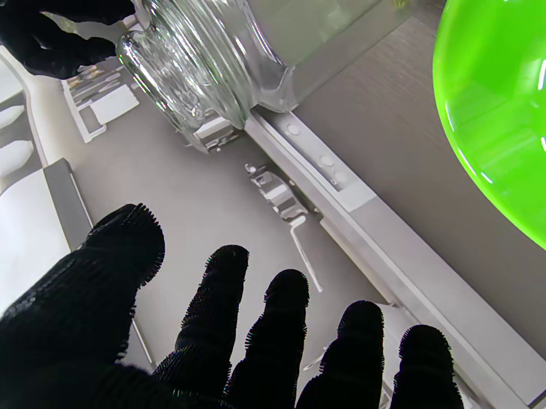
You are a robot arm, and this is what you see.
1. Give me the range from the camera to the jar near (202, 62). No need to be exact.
about 170 mm
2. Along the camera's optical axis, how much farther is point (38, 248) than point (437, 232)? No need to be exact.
about 106 mm
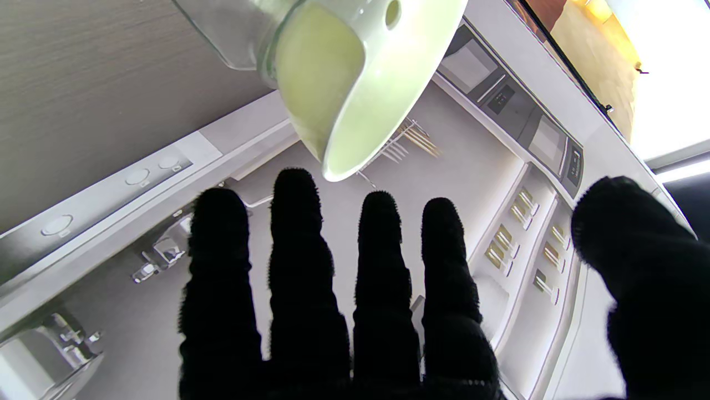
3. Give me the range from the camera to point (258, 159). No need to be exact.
about 493 mm
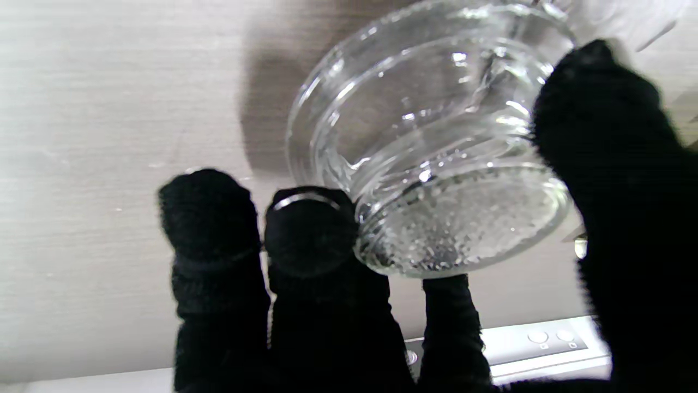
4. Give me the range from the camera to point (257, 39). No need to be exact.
about 80 mm
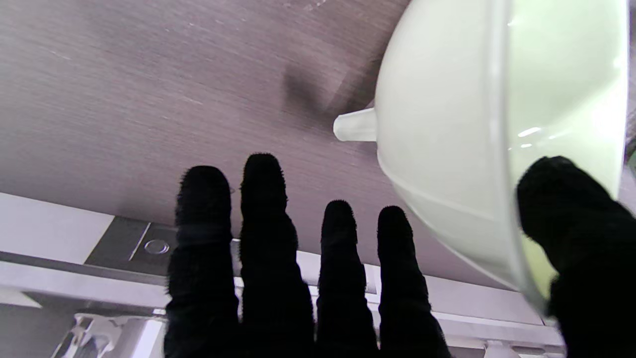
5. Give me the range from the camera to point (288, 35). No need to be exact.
about 123 mm
